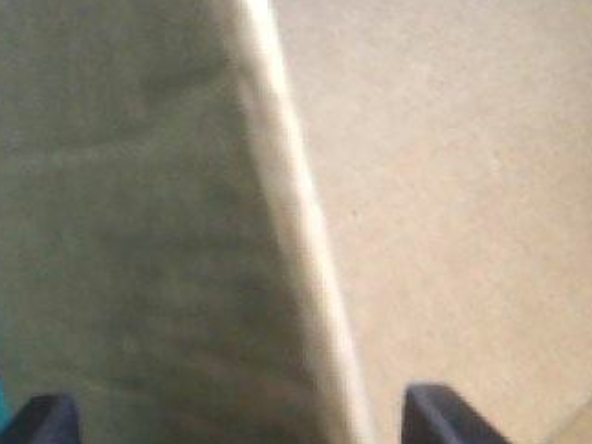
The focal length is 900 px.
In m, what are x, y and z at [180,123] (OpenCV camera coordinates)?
(-0.013, -0.011, 0.099)

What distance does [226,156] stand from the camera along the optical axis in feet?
0.309

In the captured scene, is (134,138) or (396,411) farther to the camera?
(396,411)

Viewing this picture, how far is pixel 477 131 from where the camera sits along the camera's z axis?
25.7 cm

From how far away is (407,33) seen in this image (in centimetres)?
23.7

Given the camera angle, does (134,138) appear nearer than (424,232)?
Yes

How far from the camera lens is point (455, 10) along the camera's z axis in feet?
0.823

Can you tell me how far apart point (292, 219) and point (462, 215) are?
0.167 metres

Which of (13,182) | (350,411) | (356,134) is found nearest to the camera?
(350,411)

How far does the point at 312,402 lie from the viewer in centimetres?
9.7

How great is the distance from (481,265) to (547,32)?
78mm

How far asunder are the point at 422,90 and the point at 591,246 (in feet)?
0.302

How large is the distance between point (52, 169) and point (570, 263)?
0.202 m

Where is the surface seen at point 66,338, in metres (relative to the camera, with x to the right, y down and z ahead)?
(-0.037, 0.019, 0.145)

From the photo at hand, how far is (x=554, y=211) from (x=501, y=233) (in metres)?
0.028

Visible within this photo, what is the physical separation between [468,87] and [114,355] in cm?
15.4

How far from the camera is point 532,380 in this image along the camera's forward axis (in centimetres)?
27.4

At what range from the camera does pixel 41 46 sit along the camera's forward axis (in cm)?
11.7

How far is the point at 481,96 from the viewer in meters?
0.259

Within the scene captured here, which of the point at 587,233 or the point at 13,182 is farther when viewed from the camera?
the point at 587,233

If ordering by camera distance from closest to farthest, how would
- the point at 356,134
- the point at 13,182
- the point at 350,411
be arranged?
the point at 350,411 < the point at 13,182 < the point at 356,134

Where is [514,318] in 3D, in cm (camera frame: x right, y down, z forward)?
(6.3, 2.8, 26.8)

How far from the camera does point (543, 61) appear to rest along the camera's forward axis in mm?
280
